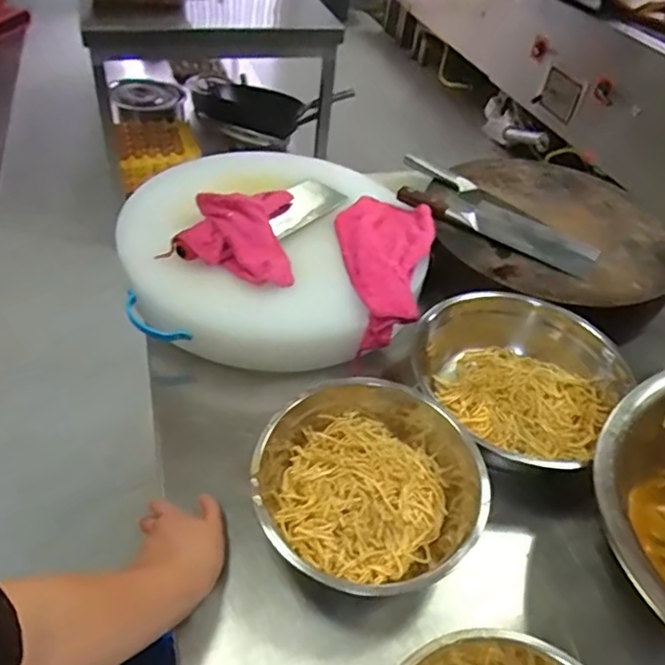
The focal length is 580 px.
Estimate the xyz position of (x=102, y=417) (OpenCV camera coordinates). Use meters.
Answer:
(-0.654, 0.240, 1.630)

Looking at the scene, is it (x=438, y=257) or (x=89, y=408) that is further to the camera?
(x=89, y=408)

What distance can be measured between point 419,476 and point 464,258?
355 millimetres

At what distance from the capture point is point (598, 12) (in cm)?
229.5

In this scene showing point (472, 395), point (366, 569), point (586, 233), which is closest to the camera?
point (366, 569)

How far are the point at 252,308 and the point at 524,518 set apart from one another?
415 millimetres

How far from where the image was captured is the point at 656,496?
637 millimetres

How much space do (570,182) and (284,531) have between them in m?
0.839

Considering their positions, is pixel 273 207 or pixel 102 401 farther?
pixel 102 401

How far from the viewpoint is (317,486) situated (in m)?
0.601

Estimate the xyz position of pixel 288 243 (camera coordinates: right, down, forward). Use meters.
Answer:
(-0.063, -0.128, 0.819)

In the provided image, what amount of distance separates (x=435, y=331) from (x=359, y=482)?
0.252 metres

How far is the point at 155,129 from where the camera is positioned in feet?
6.421

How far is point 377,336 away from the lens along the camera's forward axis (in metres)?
0.736

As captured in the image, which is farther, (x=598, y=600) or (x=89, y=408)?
(x=89, y=408)

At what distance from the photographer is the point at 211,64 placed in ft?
8.224

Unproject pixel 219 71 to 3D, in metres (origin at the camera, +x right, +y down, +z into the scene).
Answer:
(-0.518, -1.200, 2.604)

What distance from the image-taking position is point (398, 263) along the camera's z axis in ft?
2.643

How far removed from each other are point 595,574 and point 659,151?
1.879 meters

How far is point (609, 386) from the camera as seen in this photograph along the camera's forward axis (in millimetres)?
747

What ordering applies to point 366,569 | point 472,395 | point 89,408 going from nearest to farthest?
point 366,569 < point 472,395 < point 89,408

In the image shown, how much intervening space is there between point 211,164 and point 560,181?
630mm

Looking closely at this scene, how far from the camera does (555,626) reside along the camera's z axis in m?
0.583
